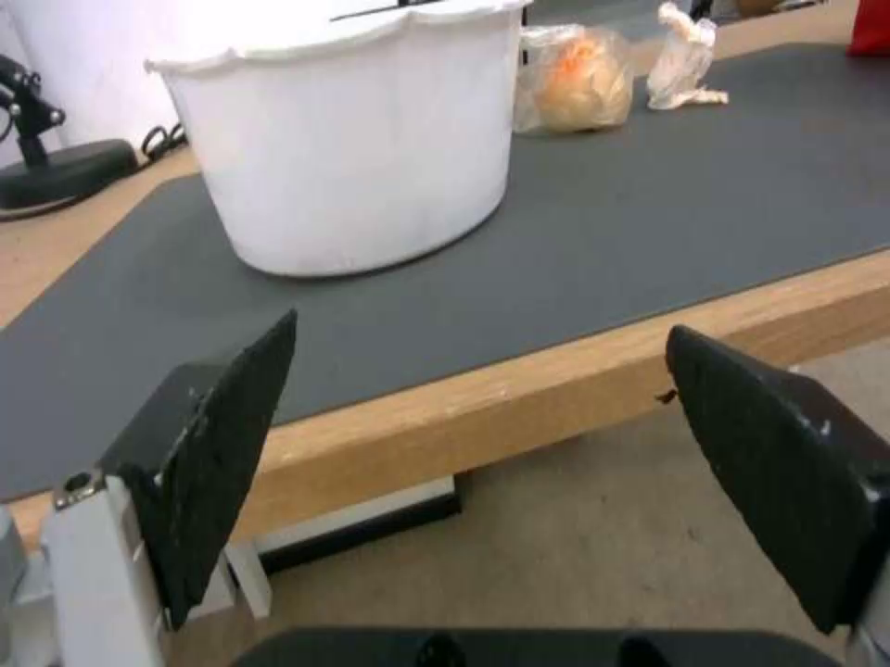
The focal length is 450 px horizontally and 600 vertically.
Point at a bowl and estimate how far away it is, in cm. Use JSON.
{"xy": [357, 140], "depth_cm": 20.2}
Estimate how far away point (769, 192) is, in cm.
25.3
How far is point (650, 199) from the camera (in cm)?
26.8
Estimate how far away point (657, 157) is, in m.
0.315
